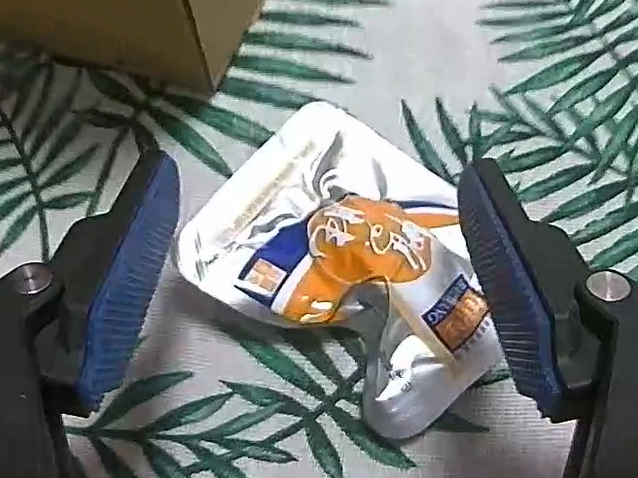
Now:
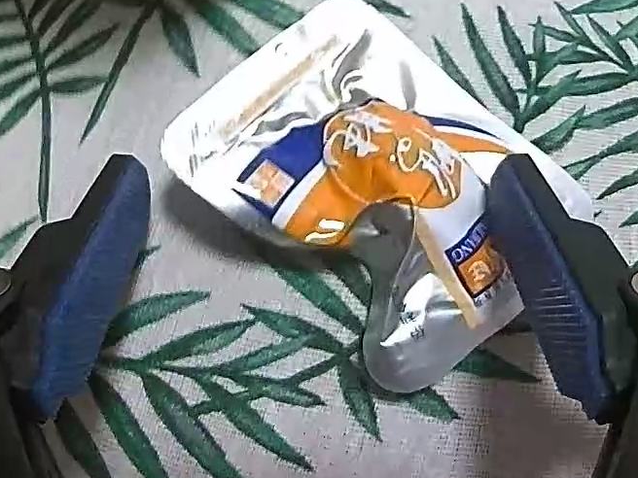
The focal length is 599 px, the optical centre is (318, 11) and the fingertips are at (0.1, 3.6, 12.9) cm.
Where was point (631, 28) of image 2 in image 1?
[565, 101]
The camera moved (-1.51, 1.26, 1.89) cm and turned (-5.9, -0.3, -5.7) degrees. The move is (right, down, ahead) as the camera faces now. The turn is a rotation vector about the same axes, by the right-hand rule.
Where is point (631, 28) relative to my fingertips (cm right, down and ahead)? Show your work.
Match in image 1: (565, 101)
Lens distortion: too large to triangulate
Estimated depth ≈ 15.4 cm
Right of the camera ≈ 8.9 cm
Down from the camera ≈ 0.5 cm
Offset = (right, down, depth) − fingertips = (8.9, 0.5, 15.4) − (0.1, 3.6, 12.9) = (8.8, -3.1, 2.5) cm
Between the fingers? no
